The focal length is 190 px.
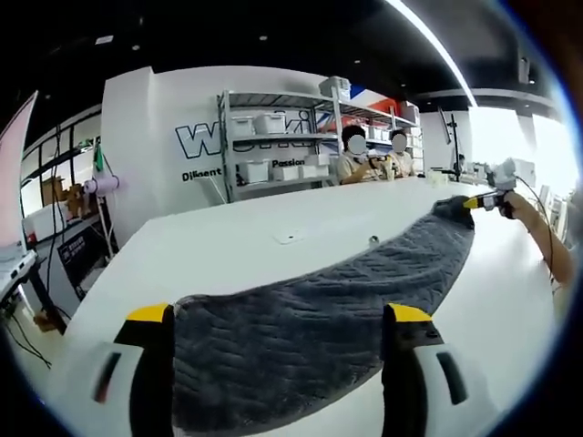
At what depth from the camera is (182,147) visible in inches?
91.12

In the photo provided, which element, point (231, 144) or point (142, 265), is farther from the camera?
point (231, 144)

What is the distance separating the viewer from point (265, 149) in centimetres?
297.2

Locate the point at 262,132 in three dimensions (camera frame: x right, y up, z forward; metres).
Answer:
(-0.300, 1.087, 2.203)

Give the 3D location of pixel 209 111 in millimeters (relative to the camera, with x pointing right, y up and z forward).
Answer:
(-1160, 1618, 2369)

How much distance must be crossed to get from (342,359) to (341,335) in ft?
0.093

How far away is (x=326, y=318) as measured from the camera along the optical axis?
0.185 meters

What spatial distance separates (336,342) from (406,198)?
31.49 inches

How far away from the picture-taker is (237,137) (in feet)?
6.889

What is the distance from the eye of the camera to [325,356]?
0.138 metres

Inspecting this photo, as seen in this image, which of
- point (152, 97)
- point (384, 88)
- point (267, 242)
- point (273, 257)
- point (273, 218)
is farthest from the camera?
point (384, 88)

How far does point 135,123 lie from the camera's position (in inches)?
69.49

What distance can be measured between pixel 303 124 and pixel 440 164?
3982mm

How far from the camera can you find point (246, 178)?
245.9 centimetres

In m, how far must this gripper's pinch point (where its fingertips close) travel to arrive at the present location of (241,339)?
0.091

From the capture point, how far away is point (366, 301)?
0.199 metres

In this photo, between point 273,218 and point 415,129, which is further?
point 415,129

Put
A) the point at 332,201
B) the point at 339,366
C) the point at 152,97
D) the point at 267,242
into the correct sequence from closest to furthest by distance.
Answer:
1. the point at 339,366
2. the point at 267,242
3. the point at 332,201
4. the point at 152,97

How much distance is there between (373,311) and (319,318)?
6.3 centimetres

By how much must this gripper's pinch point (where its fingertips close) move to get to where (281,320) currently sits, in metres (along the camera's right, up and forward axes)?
(-0.003, -0.058, 0.064)

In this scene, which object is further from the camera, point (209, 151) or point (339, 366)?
point (209, 151)

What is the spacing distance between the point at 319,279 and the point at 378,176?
145.3 cm

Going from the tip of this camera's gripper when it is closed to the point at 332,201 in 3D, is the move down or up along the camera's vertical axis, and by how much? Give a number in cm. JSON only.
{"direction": "up", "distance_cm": 12.8}

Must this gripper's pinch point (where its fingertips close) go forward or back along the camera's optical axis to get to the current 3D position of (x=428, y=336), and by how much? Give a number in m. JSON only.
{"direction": "back", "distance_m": 0.065}

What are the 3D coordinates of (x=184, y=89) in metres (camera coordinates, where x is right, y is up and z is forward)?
(-1.534, 1.954, 2.082)

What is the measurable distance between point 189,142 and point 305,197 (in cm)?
229.0

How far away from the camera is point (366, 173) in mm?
1504
